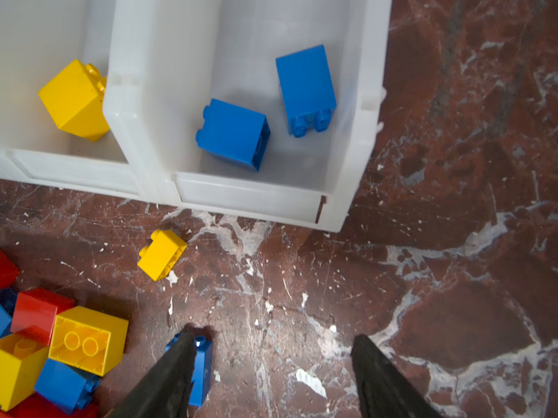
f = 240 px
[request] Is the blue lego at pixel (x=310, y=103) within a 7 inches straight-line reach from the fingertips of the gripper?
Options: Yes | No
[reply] Yes
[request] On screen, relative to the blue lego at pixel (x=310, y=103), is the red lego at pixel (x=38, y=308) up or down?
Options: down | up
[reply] down
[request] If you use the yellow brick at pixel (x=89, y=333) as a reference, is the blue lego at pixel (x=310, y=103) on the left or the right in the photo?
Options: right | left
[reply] right
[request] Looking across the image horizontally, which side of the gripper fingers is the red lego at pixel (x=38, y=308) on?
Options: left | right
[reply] left
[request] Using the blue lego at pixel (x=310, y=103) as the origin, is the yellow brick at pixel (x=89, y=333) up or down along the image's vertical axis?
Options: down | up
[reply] down
